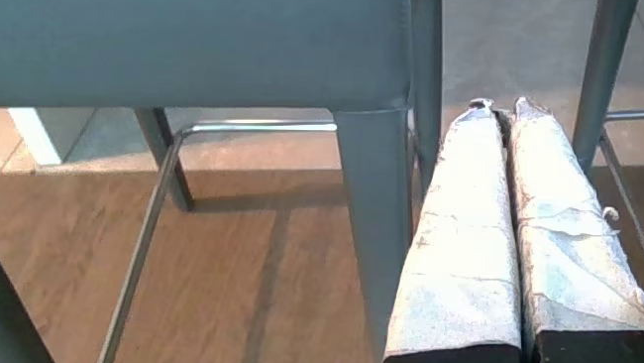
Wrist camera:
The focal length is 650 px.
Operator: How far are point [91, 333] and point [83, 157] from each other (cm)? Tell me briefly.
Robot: The distance is about 36.4 cm.
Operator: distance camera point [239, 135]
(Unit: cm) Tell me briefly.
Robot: About 117.1 cm.
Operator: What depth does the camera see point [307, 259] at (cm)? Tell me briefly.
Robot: Maybe 95.3 cm.
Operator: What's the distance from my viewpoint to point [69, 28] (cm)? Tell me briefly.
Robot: Point [69, 28] sits about 33.9 cm away.
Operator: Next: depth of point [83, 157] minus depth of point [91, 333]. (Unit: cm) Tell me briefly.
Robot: Point [83, 157] is 25.5 cm farther back.
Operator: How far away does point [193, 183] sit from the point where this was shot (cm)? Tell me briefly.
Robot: Approximately 109.2 cm.
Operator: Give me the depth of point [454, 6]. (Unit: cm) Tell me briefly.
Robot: Maybe 142.1 cm.
